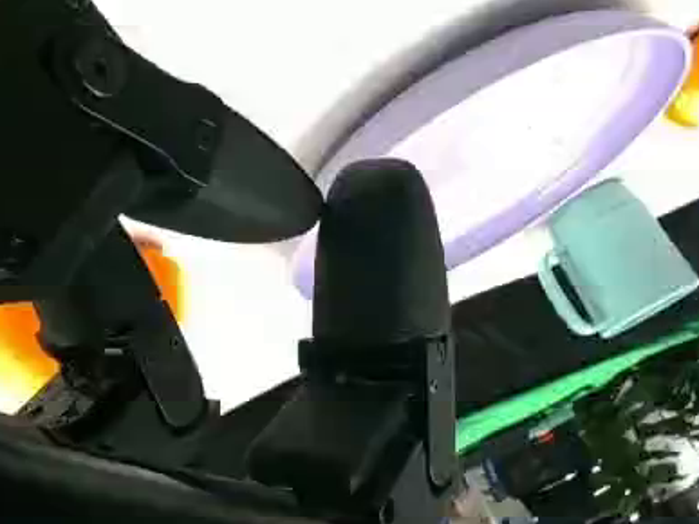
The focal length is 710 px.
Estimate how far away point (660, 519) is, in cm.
435.5
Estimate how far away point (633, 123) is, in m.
0.345
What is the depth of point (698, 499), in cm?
426.7
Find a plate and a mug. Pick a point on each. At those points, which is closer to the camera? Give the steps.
Plate: at (531, 109), depth ≈ 31.6 cm
Mug: at (613, 252), depth ≈ 48.9 cm
Compare the depths: 31.6 < 48.9
Closer: plate
